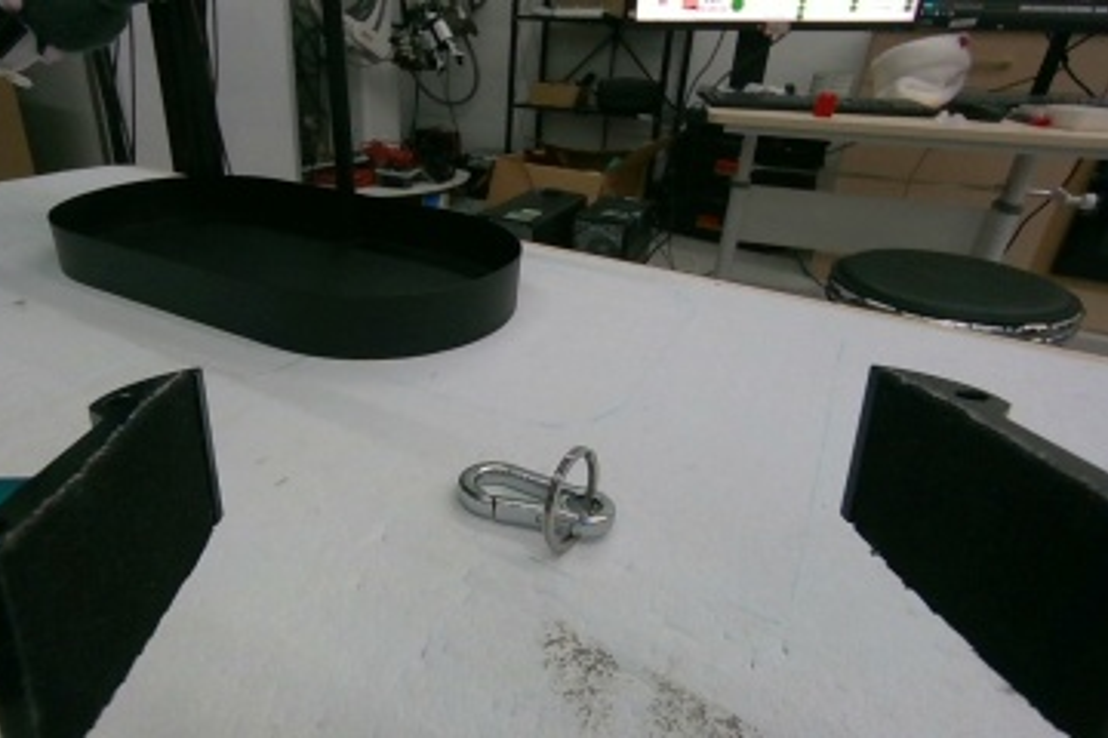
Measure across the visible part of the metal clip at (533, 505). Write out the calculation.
Actual span: about 3.8 cm
Edge pixels: (478, 514), (602, 494)
Span in pixels = sqrt((602 - 478)^2 + (514 - 494)^2) = 126 px
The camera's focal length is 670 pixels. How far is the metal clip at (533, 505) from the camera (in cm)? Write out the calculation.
Distance from the camera = focal length * actual span / span in pixels = 670 * 3.8 / 126 = 20.2 cm
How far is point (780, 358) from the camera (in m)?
0.304
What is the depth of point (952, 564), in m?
0.075
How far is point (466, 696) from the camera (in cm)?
14.6
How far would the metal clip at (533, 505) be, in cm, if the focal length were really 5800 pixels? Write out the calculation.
Distance from the camera = focal length * actual span / span in pixels = 5800 * 3.8 / 126 = 174.9 cm
